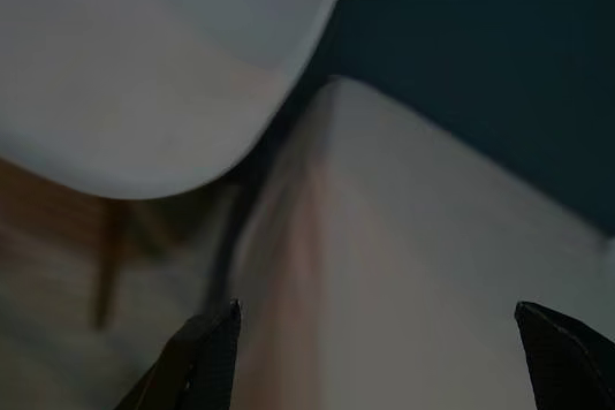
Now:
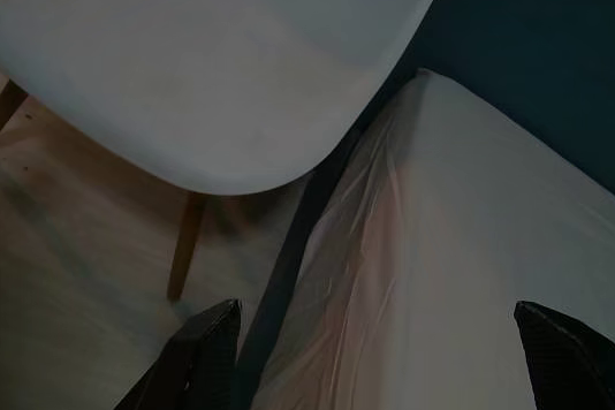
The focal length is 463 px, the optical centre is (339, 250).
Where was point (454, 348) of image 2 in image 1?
[388, 331]
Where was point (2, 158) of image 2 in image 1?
out of view
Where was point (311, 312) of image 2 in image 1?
[244, 317]
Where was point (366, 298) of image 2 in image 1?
[297, 293]
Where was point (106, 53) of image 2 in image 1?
out of view
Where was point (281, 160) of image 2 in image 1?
[197, 162]
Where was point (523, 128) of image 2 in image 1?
[434, 126]
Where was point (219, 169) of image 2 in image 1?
[131, 175]
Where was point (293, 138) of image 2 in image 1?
[207, 141]
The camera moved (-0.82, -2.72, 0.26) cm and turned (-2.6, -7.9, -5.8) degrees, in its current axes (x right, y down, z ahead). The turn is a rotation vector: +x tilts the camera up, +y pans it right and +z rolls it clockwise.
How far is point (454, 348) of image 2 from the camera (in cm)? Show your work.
Match in image 1: (388, 331)
Lens distortion: small
Without the rotation = (388, 331) rotated by (2.6, 7.9, 5.8) degrees = (446, 319)
Disparity in y = 319 - 348 = -29 px
Pixels from centre = 319 - 250 = 69 px
Depth = (focal length * move down - pixels from centre * move ahead) / disparity = (463 * (-2.72) - 69 * 0.26) / (-29) = (-1259.36 - 17.94) / (-29) = -1277.3 / (-29) = 44.0 cm
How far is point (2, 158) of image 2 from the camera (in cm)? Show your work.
Match in image 1: out of view, so can't triangulate
Depth by eye ~ 74.8 cm
